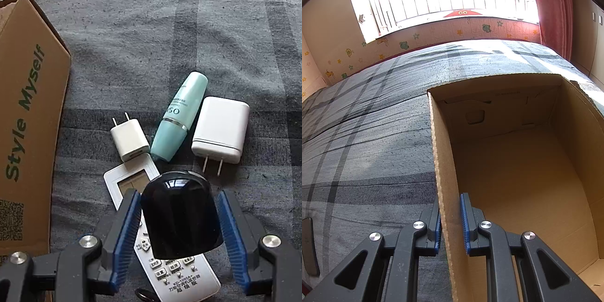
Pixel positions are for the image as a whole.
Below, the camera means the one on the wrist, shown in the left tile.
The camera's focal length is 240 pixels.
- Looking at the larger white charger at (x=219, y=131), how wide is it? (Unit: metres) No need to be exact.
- 0.04 metres
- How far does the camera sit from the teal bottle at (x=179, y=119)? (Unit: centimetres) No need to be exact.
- 21 centimetres
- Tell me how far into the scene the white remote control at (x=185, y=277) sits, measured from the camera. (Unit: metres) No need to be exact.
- 0.16 metres
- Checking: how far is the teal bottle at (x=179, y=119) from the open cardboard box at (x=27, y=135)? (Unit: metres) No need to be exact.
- 0.13 metres
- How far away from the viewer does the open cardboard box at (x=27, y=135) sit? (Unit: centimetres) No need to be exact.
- 18 centimetres
